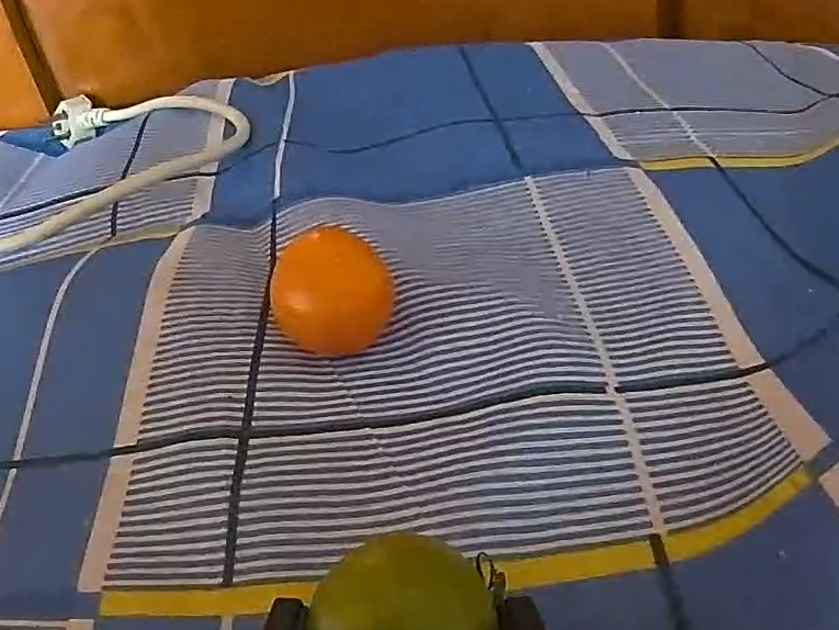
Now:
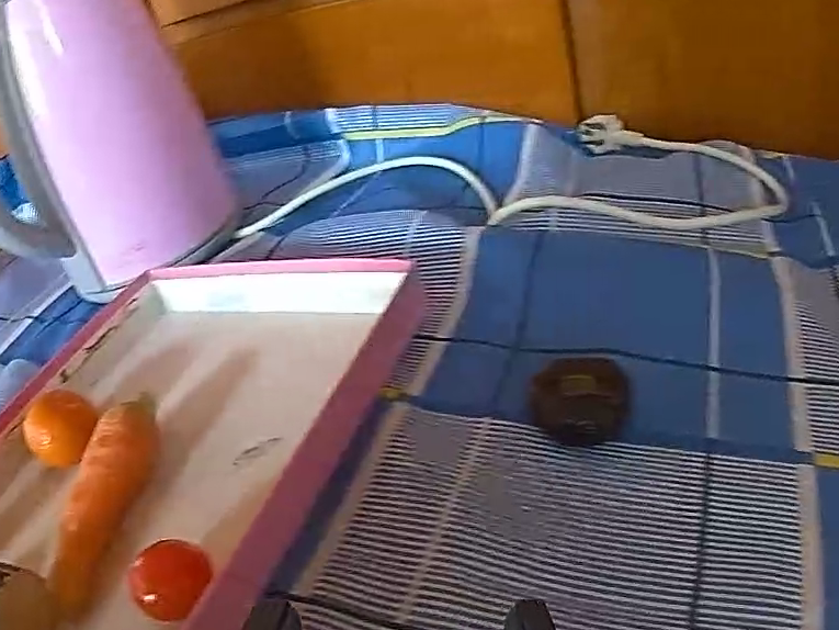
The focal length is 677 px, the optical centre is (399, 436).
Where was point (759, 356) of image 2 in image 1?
[84, 420]
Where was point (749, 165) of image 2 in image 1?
[216, 104]
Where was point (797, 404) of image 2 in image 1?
[110, 498]
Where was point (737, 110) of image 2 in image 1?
[230, 37]
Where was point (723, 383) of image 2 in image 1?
[16, 488]
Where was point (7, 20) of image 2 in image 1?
out of view
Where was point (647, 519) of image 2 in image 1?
out of view
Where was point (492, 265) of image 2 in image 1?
out of view
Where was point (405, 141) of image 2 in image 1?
out of view
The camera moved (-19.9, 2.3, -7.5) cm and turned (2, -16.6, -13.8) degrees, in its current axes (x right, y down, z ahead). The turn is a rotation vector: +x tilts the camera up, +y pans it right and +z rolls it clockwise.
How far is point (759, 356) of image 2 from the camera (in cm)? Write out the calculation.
Same point in image 1: (84, 420)
Lens distortion: too large to triangulate
Depth ≈ 27.7 cm
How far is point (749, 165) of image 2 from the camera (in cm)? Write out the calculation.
Same point in image 1: (216, 104)
Lens distortion: too large to triangulate
Depth ≈ 38.1 cm
